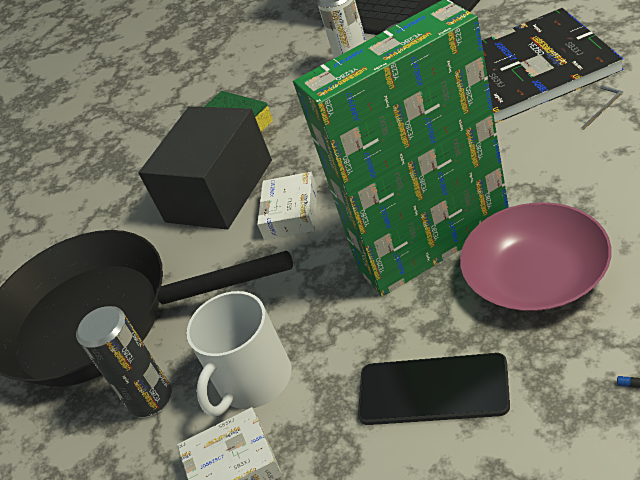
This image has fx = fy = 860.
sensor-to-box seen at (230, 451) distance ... 85 cm.
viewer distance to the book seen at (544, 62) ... 118 cm.
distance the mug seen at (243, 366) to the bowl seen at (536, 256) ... 35 cm.
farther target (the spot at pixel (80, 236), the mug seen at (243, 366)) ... The spot at pixel (80, 236).
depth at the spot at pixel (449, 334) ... 92 cm.
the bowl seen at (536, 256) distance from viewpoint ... 96 cm.
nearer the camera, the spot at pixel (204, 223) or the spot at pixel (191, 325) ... The spot at pixel (191, 325).
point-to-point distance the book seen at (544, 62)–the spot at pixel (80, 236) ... 67 cm.
